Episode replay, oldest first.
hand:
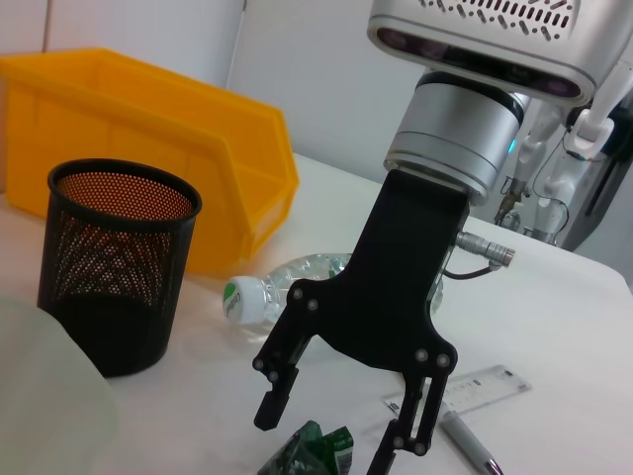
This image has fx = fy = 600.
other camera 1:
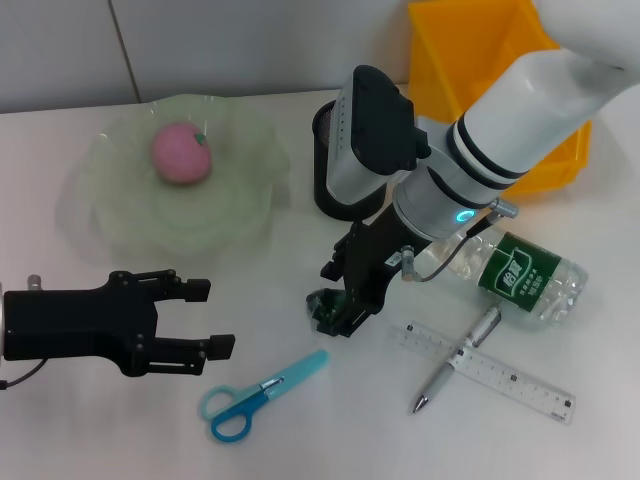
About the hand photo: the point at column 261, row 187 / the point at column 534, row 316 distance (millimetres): 291
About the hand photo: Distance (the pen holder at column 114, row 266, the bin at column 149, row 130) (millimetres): 143
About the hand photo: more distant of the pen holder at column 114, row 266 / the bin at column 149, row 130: bin
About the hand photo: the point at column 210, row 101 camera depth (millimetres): 542
